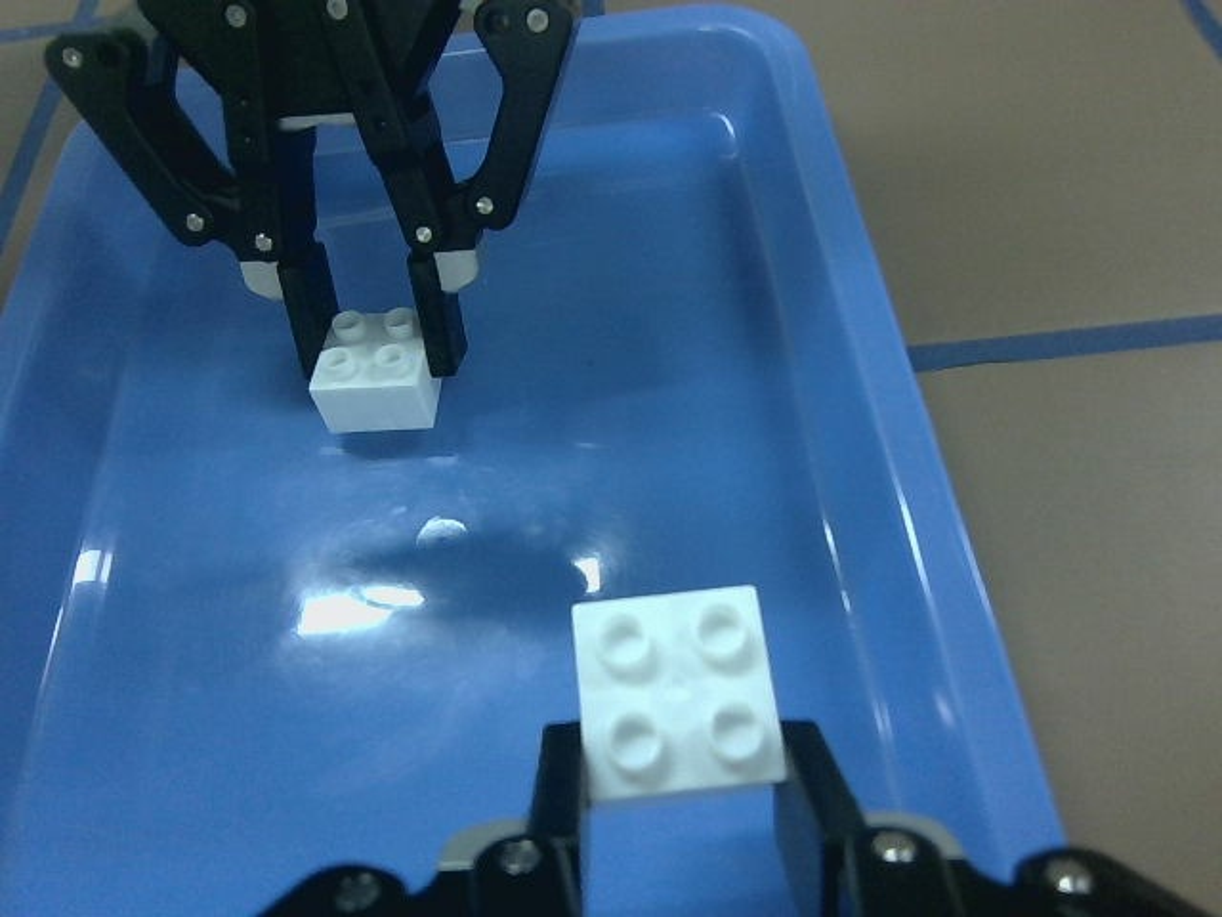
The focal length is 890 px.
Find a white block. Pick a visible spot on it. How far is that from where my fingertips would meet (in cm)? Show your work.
Where the fingertips would meet: pixel (680, 778), depth ≈ 16.0 cm
White block: pixel (673, 667), depth ≈ 14.2 cm
Ahead = object depth - fingertip depth = 14.2 - 16.0 = -1.8 cm
Right of the fingertips ≈ -0.2 cm
Down from the fingertips ≈ -2.4 cm
Straight-line distance = √(ahead² + right² + down²) = √((-1.8)² + (-0.2)² + (-2.4)²) = 3.0 cm
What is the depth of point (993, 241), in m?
0.294
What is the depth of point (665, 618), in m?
0.145
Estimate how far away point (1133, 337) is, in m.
0.271
